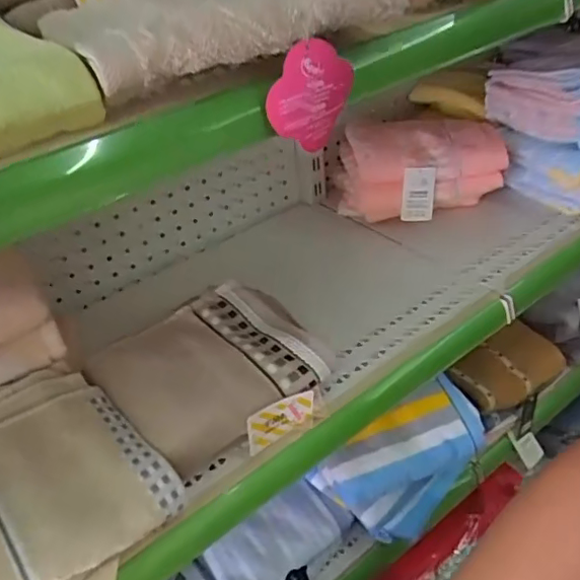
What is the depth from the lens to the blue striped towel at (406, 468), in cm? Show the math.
Edges: (469, 400), (353, 516)
Real size across the line of sight ≈ 20.9 cm
Size in pixels = √((469 - 353)² + (516 - 400)²) = 164 px
Focal length ≈ 570 px
Depth = focal length × real size / size in pixels = 570 × 20.9 / 164 = 72.6 cm
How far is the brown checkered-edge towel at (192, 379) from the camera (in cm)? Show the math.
Edges: (133, 426), (291, 314)
Real size across the line of sight ≈ 18.1 cm
Size in pixels = √((291 - 133)² + (426 - 314)²) = 194 px
Depth = focal length × real size / size in pixels = 570 × 18.1 / 194 = 53.2 cm
